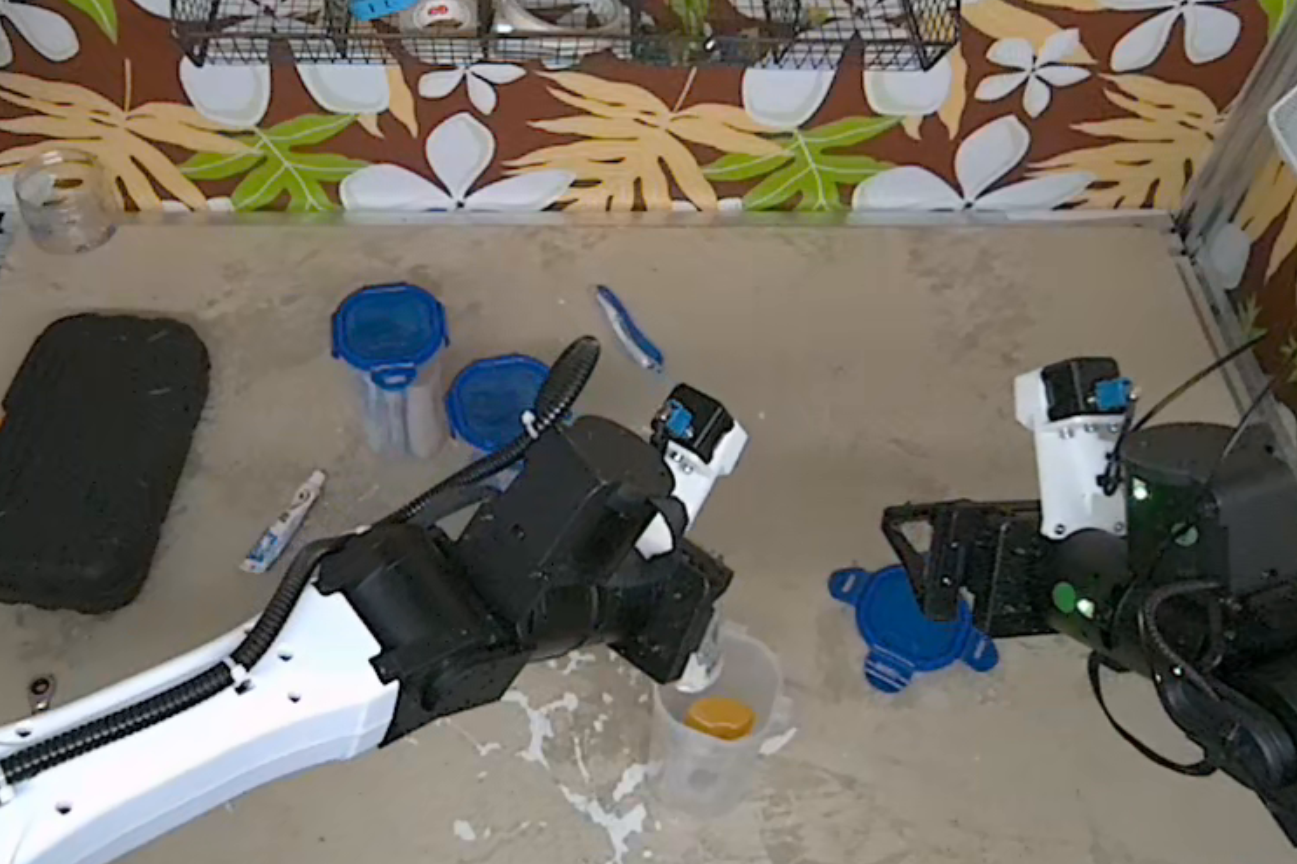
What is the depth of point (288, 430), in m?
1.101
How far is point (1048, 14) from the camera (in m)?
1.097
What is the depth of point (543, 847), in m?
0.867
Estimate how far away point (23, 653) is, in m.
0.958
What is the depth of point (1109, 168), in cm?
122.8
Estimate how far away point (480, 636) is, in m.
0.551
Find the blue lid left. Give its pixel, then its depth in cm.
(388, 332), 97.8 cm
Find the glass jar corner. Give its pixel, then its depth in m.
(68, 199), 1.237 m
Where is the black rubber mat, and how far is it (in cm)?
(81, 386), 103.3 cm
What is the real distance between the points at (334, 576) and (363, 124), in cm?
71.3
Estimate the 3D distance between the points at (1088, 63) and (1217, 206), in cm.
22.2
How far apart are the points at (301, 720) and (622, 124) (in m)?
0.794
